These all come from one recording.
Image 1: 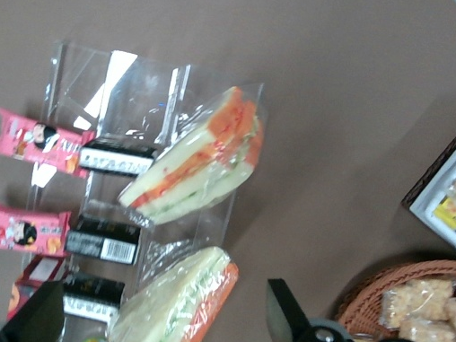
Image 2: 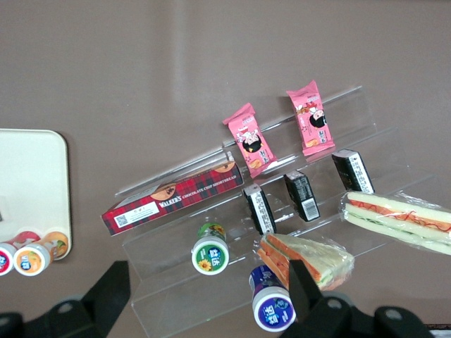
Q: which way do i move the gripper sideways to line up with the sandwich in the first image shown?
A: left
